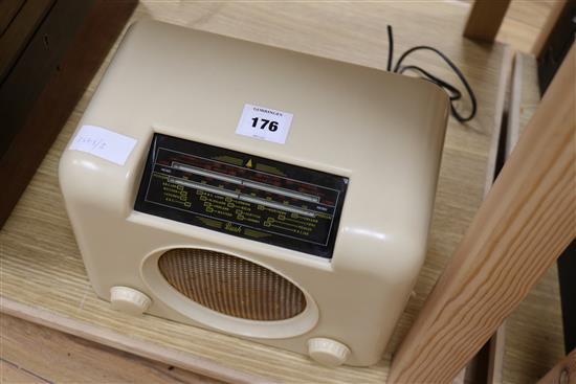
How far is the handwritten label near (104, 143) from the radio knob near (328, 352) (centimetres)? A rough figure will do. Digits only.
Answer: 29
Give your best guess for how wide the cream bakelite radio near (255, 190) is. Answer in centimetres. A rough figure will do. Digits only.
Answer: 31
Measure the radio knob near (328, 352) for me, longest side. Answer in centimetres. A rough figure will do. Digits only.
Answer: 4
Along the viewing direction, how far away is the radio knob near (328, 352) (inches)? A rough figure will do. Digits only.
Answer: 41
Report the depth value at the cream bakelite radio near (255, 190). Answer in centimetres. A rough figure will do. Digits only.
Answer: 92
